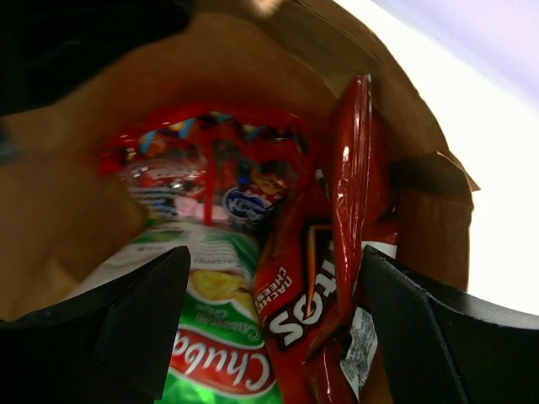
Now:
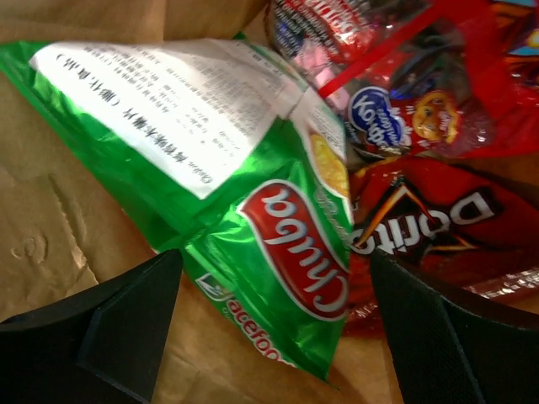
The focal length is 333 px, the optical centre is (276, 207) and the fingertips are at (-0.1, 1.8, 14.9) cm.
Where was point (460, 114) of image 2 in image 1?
[271, 173]
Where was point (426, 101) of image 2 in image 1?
[255, 176]
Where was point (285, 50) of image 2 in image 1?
[167, 216]
